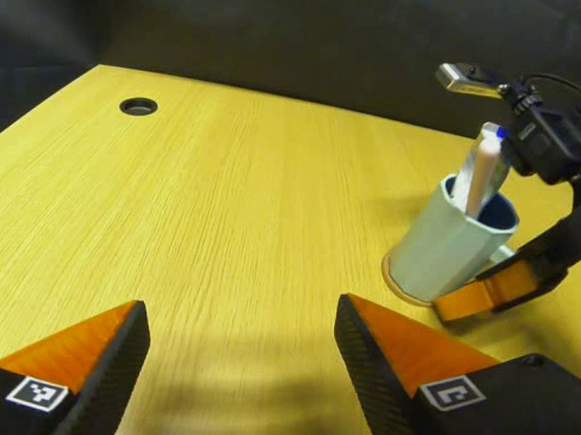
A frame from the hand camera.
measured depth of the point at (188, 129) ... 17.0 inches
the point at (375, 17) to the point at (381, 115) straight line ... 7.7 inches
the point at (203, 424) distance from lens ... 7.6 inches
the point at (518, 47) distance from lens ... 18.6 inches
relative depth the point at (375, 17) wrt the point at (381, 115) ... -5.5 inches
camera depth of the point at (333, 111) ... 22.6 inches
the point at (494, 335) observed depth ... 11.8 inches
